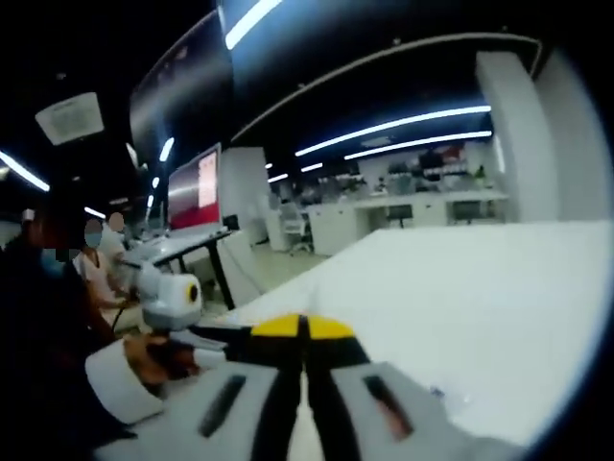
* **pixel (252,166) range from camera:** 180.3 in
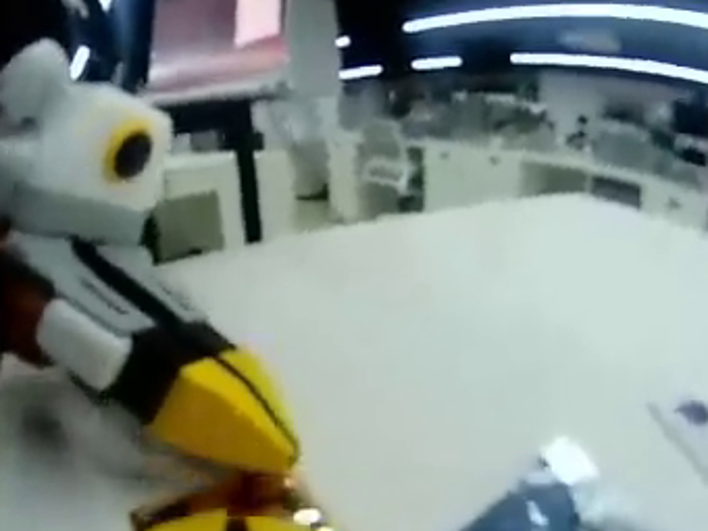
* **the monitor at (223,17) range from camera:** 23.2 in
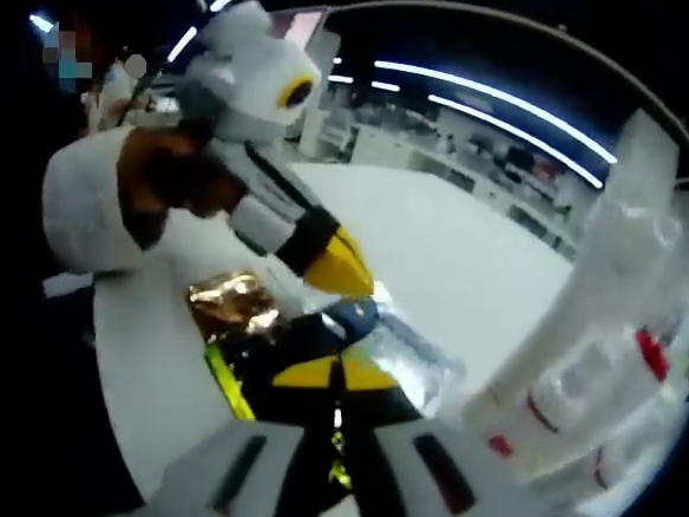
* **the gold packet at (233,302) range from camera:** 6.9 in
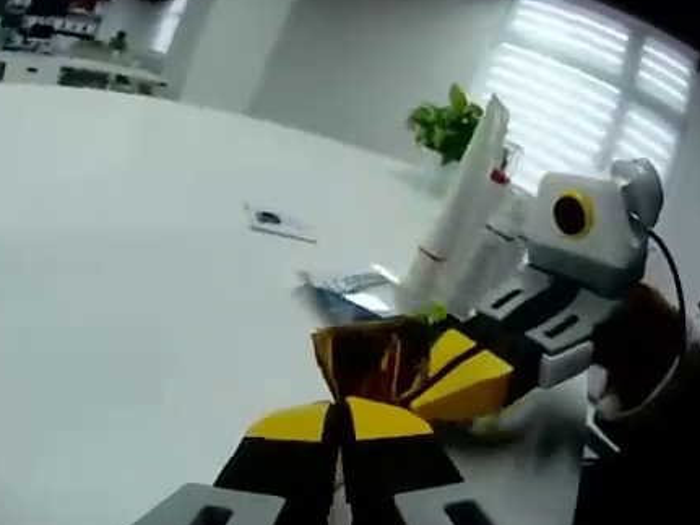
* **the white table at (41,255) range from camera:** 5.5 in
